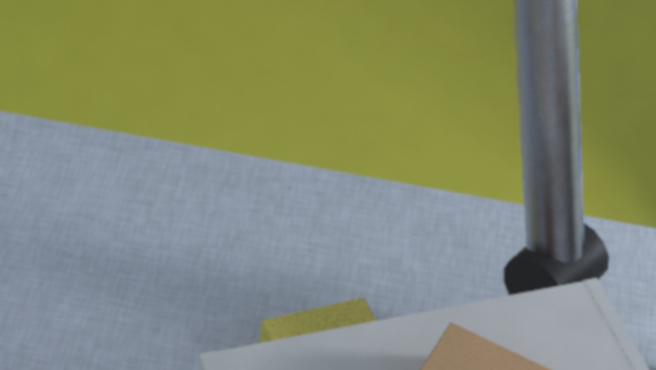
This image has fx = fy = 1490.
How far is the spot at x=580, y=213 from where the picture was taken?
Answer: 3.9 feet
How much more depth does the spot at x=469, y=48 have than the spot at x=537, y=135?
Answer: 5.4 feet
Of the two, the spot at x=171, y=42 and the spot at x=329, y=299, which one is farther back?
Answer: The spot at x=171, y=42
